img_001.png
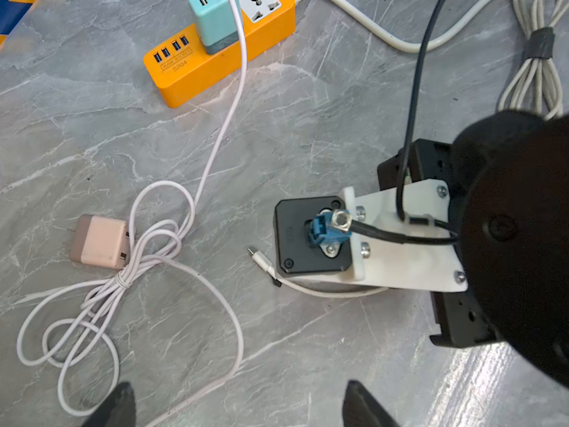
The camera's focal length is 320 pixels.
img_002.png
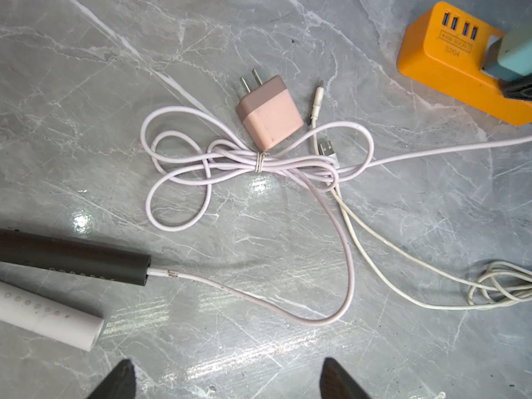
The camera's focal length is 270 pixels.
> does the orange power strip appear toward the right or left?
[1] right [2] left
1
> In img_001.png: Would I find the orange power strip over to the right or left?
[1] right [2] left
2
